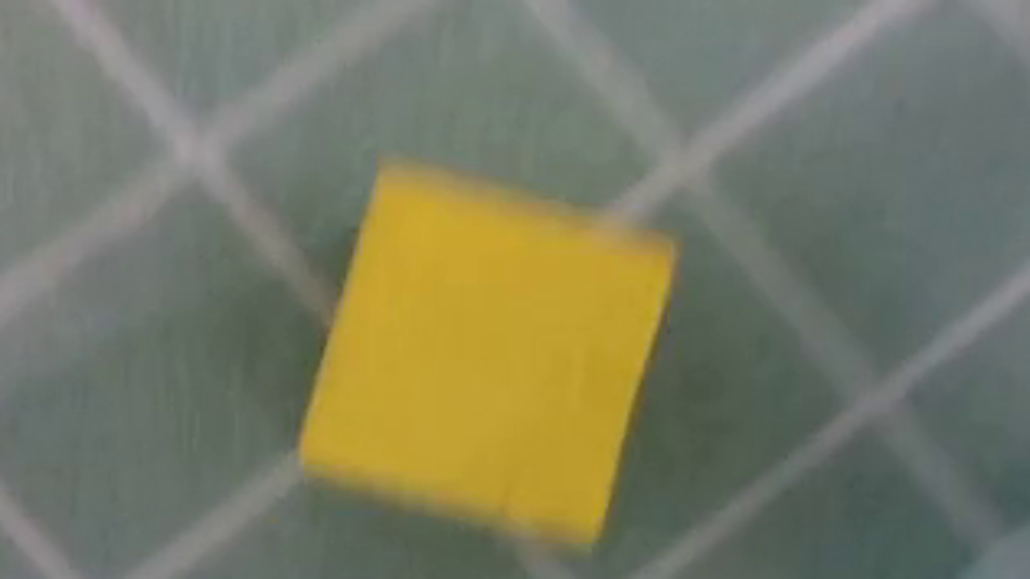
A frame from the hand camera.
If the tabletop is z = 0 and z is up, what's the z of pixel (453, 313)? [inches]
1.4 in
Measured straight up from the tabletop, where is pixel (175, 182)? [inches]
0.0 in
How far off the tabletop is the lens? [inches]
10.2 in
